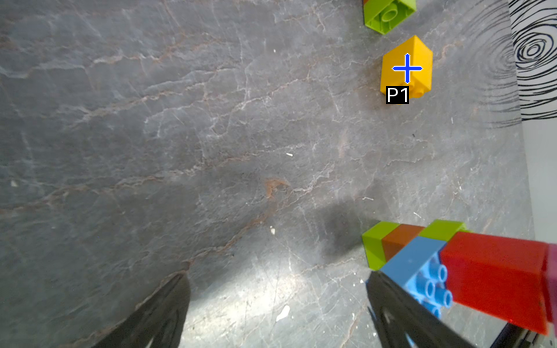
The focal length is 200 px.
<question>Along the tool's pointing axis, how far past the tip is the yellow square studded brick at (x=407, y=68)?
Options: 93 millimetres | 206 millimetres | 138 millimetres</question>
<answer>138 millimetres</answer>
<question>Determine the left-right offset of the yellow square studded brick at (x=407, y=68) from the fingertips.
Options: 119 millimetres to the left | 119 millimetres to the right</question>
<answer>119 millimetres to the right</answer>
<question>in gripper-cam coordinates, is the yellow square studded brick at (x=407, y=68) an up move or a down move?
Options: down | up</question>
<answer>up</answer>
